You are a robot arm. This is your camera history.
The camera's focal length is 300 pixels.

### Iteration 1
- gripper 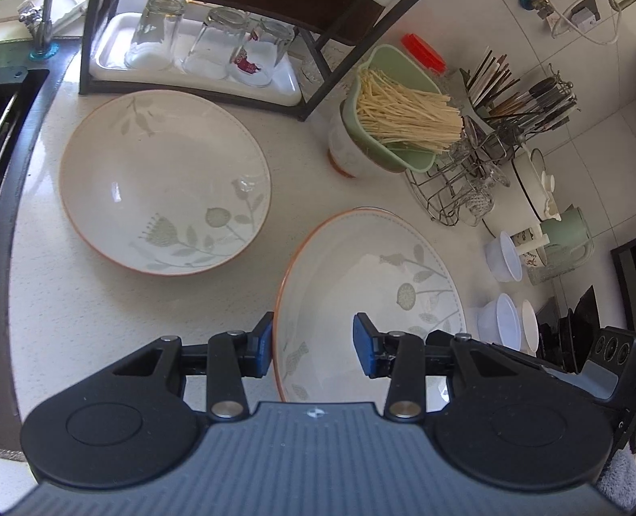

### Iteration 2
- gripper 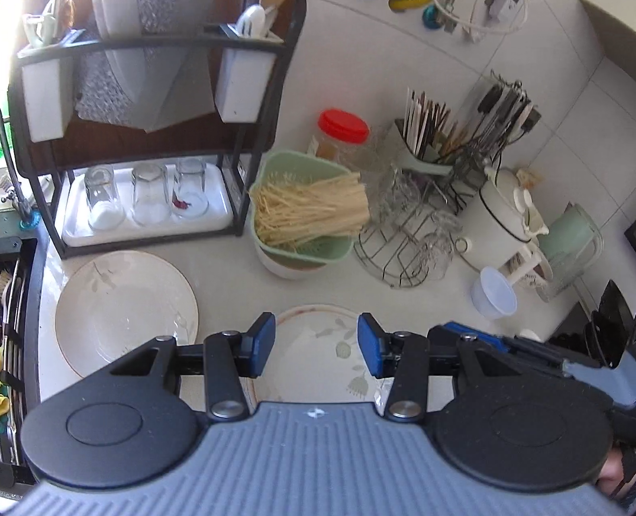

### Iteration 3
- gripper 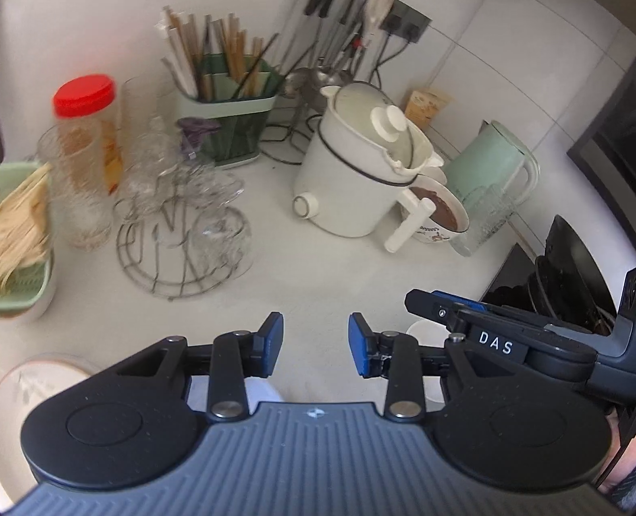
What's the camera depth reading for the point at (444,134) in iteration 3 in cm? 90.3 centimeters
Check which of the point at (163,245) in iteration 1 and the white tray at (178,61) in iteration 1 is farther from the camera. the white tray at (178,61) in iteration 1
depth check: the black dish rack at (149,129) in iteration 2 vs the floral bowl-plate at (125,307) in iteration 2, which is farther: the floral bowl-plate
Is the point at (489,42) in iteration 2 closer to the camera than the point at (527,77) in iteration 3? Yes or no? yes
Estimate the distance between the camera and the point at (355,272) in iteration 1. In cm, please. 20.6 centimeters
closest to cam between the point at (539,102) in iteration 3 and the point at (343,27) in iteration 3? the point at (343,27) in iteration 3
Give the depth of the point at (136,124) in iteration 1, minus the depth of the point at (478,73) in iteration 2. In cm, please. -31.4 centimeters
